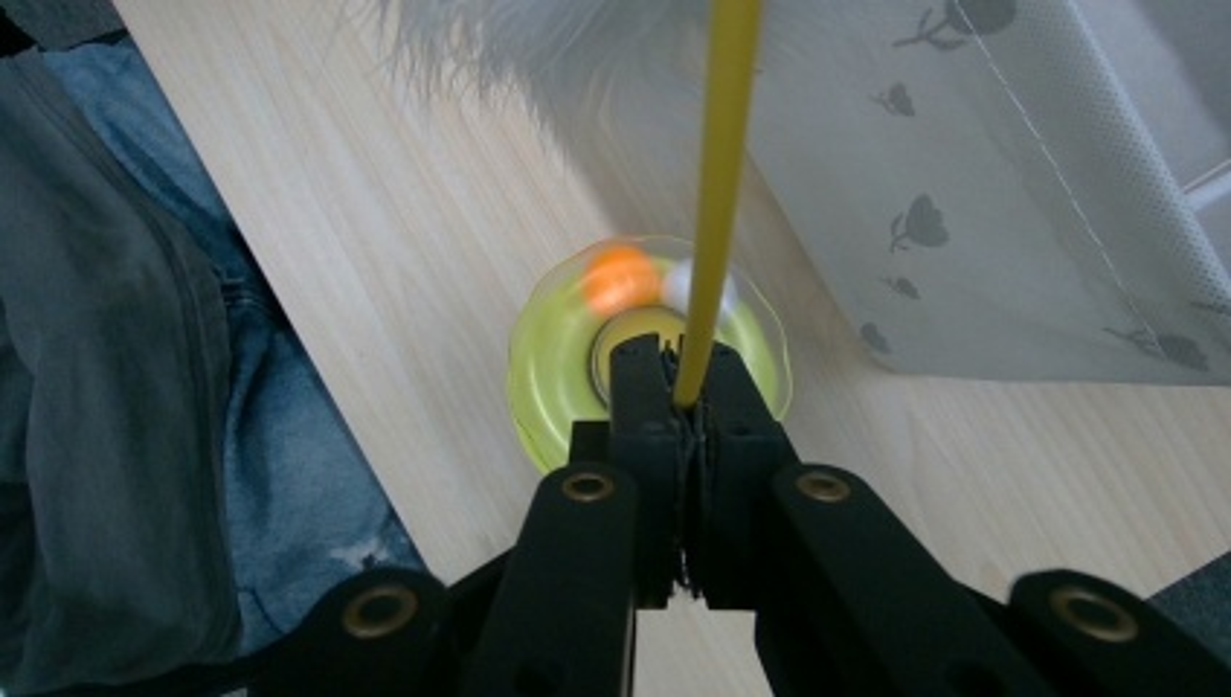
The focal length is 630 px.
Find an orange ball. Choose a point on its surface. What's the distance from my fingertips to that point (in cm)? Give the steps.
Where the fingertips would meet: at (663, 396), depth ≈ 11.2 cm
Orange ball: at (622, 283), depth ≈ 17.0 cm
Forward = object depth - fingertip depth = 17.0 - 11.2 = 5.8 cm
Right of the fingertips ≈ -0.6 cm
Down from the fingertips ≈ -2.6 cm
Straight-line distance = √(forward² + right² + down²) = √(5.8² + (-0.6)² + (-2.6)²) = 6.4 cm
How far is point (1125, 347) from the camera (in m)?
0.165
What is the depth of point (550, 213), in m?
0.333
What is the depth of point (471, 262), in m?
0.332
